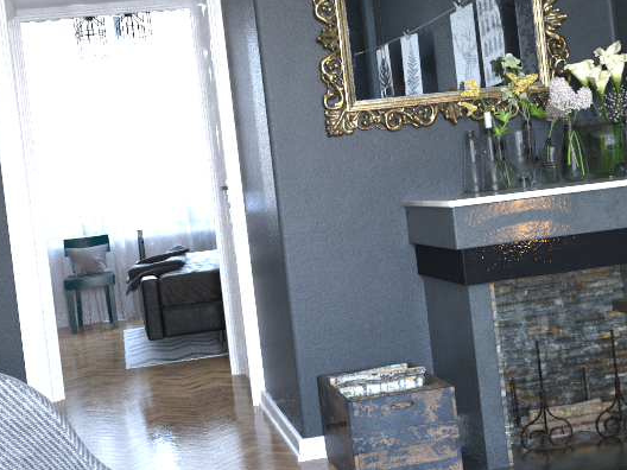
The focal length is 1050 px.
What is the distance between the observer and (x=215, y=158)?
241 inches

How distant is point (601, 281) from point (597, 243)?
0.64 meters

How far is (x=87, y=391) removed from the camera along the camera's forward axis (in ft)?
20.4

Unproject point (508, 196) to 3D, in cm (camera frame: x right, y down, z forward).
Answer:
(68, -14, 368)

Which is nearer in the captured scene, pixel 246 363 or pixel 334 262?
pixel 334 262

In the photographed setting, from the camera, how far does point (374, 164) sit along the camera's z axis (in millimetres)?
4217

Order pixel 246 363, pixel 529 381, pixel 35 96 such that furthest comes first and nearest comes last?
pixel 35 96 > pixel 246 363 > pixel 529 381

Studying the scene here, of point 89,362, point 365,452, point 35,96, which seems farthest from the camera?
point 35,96

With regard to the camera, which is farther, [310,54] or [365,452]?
[310,54]

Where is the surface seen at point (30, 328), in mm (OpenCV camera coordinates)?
(-1360, 447, 5059)

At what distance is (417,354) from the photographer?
428cm

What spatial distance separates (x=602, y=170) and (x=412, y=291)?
89 centimetres

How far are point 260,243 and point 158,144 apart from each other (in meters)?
5.08

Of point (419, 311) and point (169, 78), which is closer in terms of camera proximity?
point (419, 311)

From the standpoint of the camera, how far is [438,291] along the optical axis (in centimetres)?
408

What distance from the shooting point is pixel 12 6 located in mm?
5661

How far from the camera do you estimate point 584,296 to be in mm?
4356

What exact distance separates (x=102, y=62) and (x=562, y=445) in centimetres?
669

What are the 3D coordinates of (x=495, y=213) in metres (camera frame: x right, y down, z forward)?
(0.64, -0.08, 3.68)

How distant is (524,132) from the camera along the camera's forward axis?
4084 mm

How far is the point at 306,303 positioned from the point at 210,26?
1723mm

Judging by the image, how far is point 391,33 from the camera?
13.7 ft

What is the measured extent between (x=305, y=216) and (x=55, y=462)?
87.5 inches
